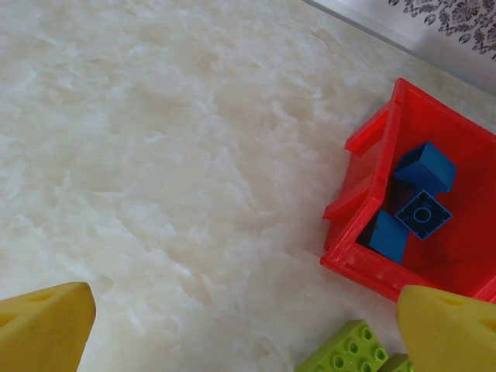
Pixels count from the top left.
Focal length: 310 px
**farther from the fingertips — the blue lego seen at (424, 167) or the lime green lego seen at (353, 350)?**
the blue lego

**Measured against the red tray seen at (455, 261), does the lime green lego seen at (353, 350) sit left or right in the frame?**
left

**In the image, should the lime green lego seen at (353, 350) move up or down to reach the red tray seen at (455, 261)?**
up

